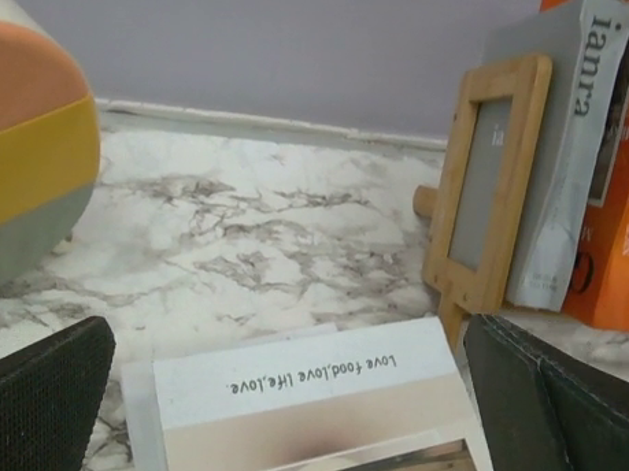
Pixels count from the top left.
the spot at (230, 171) range from camera: 62 cm
depth of the spot at (509, 422): 12 cm
line length the spot at (578, 447) to the spot at (596, 334): 58 cm
camera proximity the spot at (578, 447) vs the spot at (467, 456): The spot at (578, 447)
the spot at (596, 334) observed depth: 60 cm
depth reading for the spot at (145, 452): 41 cm
